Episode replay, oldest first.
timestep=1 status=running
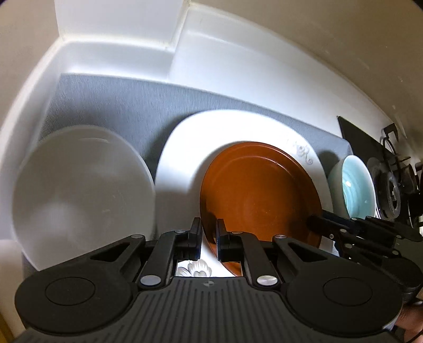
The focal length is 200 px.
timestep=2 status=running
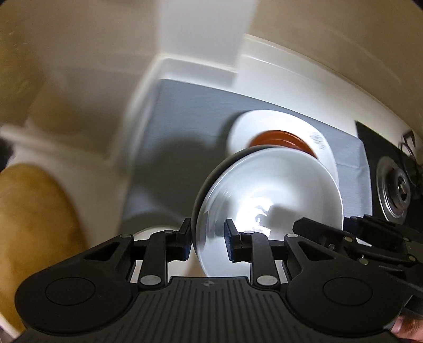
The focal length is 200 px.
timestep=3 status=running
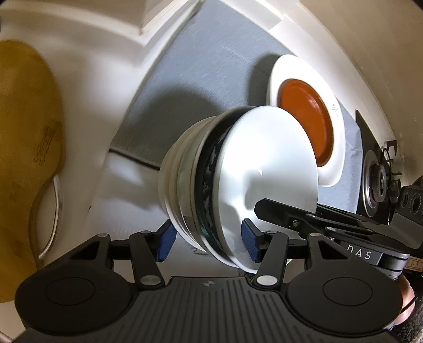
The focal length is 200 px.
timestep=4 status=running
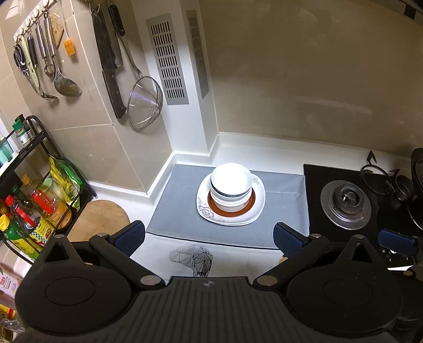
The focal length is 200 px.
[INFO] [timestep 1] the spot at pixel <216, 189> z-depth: 174 mm
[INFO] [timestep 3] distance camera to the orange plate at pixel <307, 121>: 308 mm
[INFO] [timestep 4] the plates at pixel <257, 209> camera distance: 591 mm
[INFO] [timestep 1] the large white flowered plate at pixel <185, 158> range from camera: 170 mm
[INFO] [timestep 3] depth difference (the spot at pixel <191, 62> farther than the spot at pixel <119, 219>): 38 mm
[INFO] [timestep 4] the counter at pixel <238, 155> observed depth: 812 mm
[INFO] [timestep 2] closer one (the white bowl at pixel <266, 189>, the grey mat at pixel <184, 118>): The white bowl
